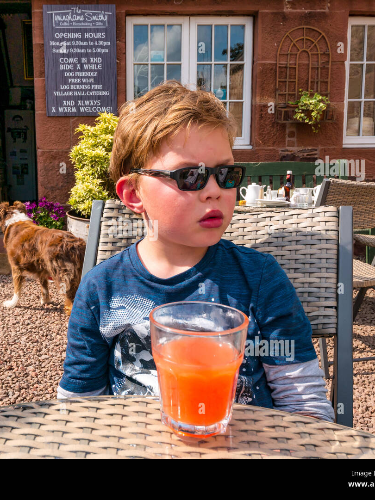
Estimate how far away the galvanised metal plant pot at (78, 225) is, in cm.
463.7
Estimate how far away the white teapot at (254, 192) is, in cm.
341.4
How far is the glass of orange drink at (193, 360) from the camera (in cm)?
69.7
